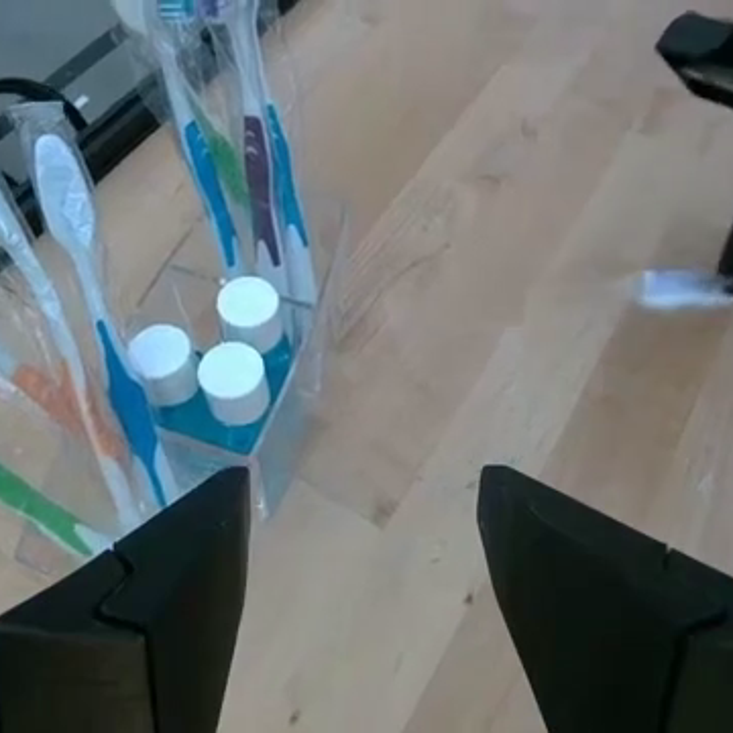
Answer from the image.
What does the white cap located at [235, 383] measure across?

Around 20 mm.

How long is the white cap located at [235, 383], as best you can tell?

Around 28 mm.

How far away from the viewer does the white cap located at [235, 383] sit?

Around 217 mm.

